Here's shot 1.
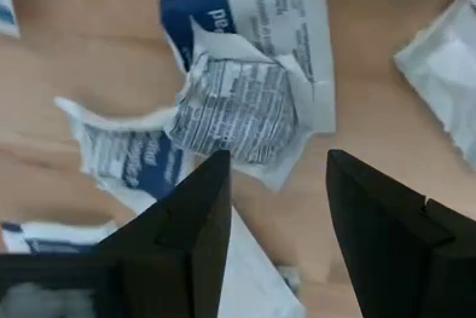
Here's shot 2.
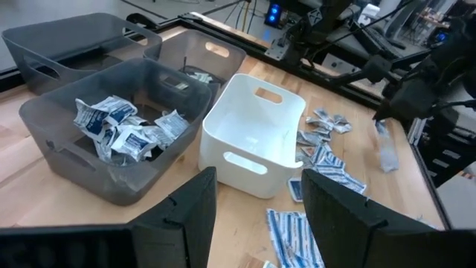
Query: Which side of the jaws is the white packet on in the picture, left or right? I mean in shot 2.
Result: Left
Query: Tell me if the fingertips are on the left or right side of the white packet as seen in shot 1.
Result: Left
